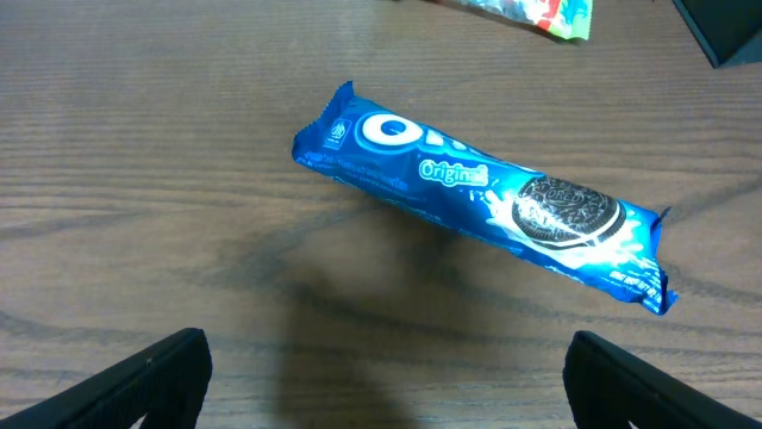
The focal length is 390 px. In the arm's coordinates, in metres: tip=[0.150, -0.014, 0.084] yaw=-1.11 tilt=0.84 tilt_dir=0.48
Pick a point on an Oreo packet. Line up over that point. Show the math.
Oreo packet: at (578, 231)
Spot straight below the gripper: (384, 362)
Offset right in the image ≈ 0.083 m
Offset up in the image ≈ 0.053 m
Image right, in the arm's axes = (cos(yaw), sin(yaw)) = (cos(-1.11), sin(-1.11)) = (0.445, -0.896)
Image up, in the arm's axes = (-sin(yaw), cos(yaw)) = (0.896, 0.445)
Move = offset right × image right + offset up × image up = 0.083 × (0.445, -0.896) + 0.053 × (0.896, 0.445) = (0.084, -0.051) m
New position = tip + move = (0.150, -0.014) + (0.084, -0.051) = (0.234, -0.065) m
Distance to move = √(0.084² + (-0.051)²) = 0.098 m
Lined up before moving (within 0.02 m)? 0.098 ≥ 0.02, so no
